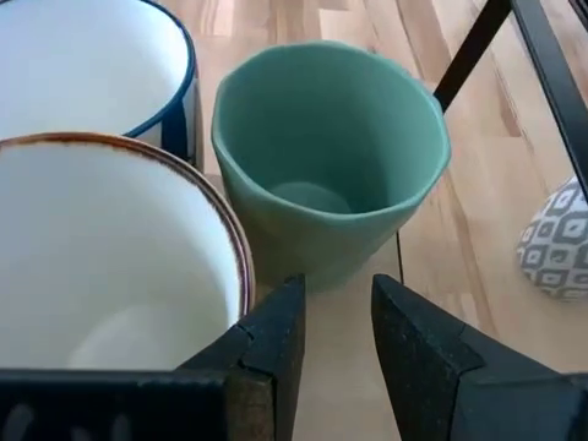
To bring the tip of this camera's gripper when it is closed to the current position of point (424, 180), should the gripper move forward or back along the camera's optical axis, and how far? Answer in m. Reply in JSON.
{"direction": "forward", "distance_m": 0.047}

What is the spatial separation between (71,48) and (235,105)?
6.2 centimetres

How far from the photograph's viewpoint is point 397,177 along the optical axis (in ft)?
0.626

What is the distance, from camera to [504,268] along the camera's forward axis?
0.286 metres

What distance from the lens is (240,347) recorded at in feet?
0.217

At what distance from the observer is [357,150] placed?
0.209 meters

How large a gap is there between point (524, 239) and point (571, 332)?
71 millimetres

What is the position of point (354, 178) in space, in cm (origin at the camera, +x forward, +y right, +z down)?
(22.3, 3.4, -2.4)

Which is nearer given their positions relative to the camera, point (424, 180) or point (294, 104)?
point (424, 180)

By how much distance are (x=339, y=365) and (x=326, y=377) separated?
11 mm

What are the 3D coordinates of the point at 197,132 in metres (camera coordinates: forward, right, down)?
(0.160, -0.038, -0.035)

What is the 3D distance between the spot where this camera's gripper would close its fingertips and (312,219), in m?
0.036

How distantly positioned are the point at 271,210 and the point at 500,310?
0.684ft

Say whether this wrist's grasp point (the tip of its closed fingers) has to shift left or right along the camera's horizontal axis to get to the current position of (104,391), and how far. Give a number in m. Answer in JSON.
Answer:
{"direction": "left", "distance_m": 0.030}

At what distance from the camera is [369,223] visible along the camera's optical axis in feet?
0.454

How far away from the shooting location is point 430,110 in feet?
0.520

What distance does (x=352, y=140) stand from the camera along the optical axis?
0.206 metres

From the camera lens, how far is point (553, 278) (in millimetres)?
260

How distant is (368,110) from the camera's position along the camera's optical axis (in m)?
0.188

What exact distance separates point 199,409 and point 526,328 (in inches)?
11.40

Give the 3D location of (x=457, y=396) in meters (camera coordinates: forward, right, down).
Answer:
(0.059, 0.025, 0.027)

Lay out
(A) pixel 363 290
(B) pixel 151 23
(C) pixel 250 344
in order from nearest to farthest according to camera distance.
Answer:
1. (C) pixel 250 344
2. (B) pixel 151 23
3. (A) pixel 363 290

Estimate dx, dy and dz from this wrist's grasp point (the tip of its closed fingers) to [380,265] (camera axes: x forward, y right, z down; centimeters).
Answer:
(16.8, 4.7, 1.1)

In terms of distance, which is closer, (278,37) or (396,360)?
(396,360)

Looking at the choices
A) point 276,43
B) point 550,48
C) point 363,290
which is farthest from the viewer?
point 276,43

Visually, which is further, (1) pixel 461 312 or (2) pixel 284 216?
(1) pixel 461 312

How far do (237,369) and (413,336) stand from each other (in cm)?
3.5
